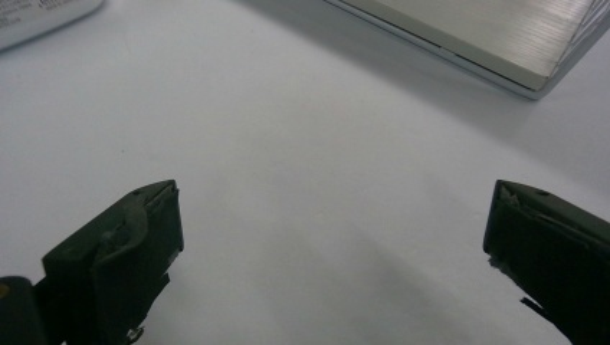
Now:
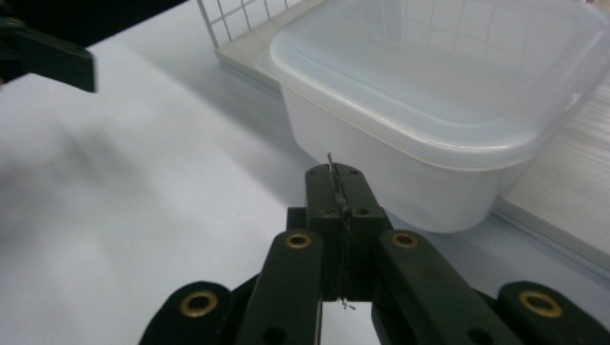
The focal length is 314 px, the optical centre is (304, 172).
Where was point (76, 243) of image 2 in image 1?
out of view
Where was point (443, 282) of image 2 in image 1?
on the gripper
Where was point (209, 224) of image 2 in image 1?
[125, 17]
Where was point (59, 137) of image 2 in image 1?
out of view
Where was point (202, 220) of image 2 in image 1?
[118, 14]
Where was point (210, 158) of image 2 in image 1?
out of view
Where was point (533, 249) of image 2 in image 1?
[375, 31]
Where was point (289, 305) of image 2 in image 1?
on the gripper
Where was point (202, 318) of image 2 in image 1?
on the gripper
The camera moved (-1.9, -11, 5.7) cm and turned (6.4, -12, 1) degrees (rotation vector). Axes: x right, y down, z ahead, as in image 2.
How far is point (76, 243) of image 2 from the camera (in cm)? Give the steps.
Match in image 1: out of view, so can't triangulate
Estimated depth ≈ 19.2 cm
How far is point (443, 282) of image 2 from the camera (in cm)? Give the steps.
Match in image 1: it moves with the camera, so can't triangulate
Estimated depth ≈ 5.8 cm
